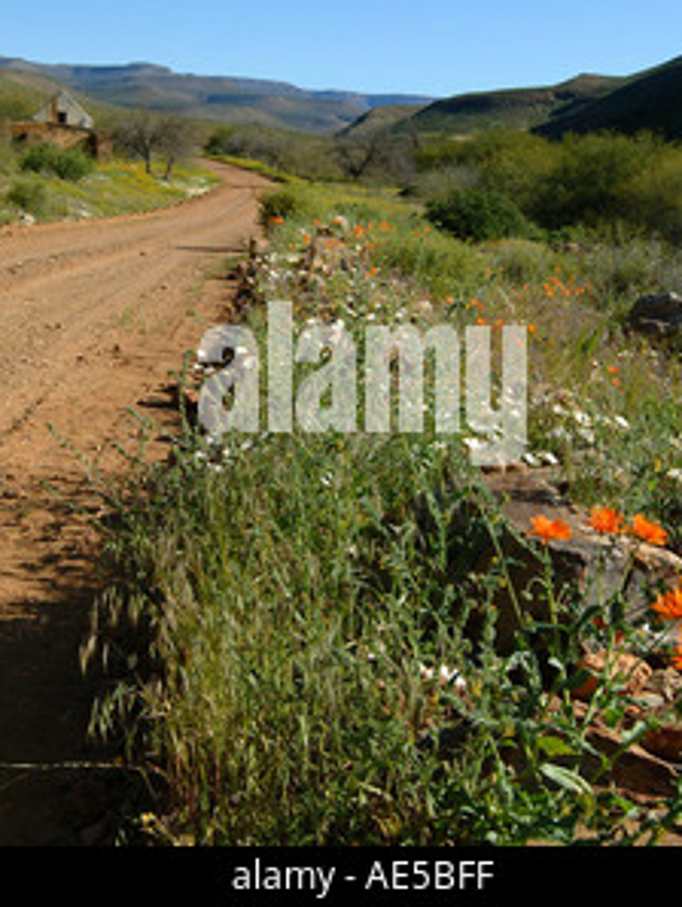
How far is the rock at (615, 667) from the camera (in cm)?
269.1
